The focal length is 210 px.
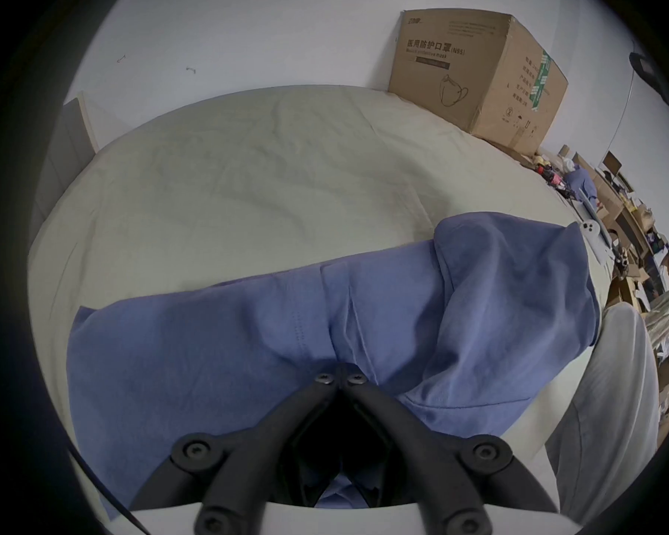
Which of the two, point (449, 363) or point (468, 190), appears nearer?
point (449, 363)

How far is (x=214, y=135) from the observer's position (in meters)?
0.29

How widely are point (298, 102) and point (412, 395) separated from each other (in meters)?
0.62

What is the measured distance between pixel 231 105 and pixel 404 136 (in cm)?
49.2

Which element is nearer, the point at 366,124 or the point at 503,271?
the point at 503,271

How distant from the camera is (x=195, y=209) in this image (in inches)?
7.03

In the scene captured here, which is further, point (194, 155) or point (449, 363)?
point (194, 155)

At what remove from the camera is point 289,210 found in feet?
0.60

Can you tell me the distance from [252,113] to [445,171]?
419 mm

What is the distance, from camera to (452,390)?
9.8 centimetres

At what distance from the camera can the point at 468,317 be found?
10.9 centimetres

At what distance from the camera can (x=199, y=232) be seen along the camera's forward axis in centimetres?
16.3

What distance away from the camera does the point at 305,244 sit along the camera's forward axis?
0.16 metres

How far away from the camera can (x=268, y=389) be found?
0.10m

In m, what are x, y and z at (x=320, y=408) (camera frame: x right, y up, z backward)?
(-0.006, -0.054, -0.070)

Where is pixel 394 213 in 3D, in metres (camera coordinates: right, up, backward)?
(0.057, 0.053, -0.194)

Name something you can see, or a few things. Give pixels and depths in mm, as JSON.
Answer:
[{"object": "shirt", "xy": [256, 357], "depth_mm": 111}]

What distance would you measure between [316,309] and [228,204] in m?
0.14
